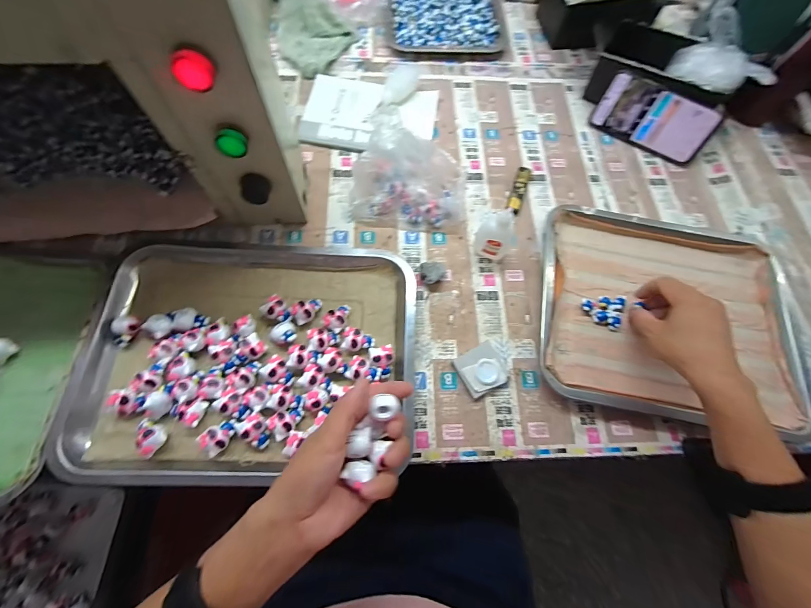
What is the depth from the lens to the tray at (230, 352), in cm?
39.0
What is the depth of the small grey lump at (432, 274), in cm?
43.4
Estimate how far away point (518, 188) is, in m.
0.49
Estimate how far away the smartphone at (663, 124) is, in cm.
51.9
